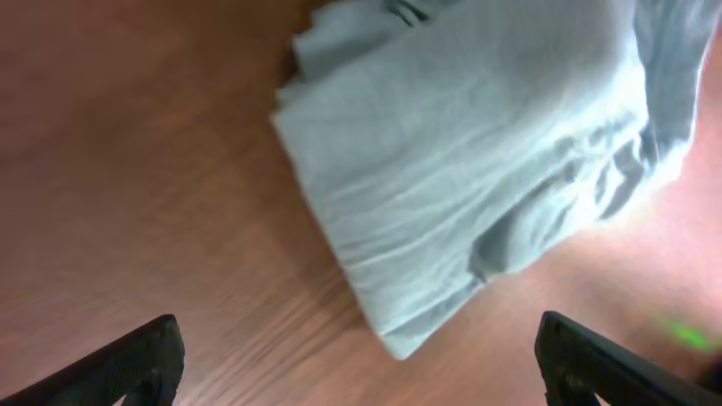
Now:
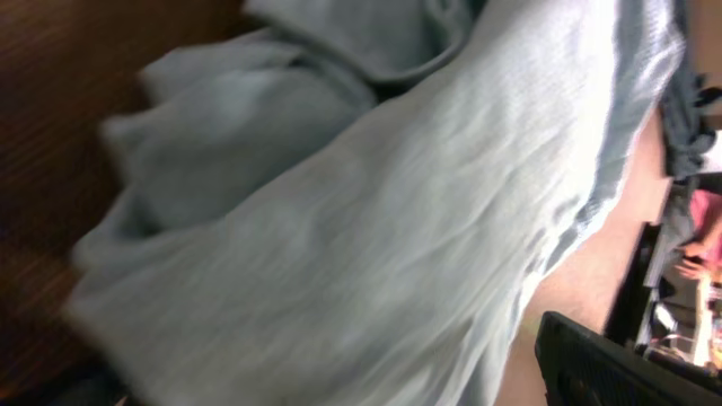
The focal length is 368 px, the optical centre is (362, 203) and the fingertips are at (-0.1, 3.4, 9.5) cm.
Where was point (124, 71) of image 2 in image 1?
[300, 13]
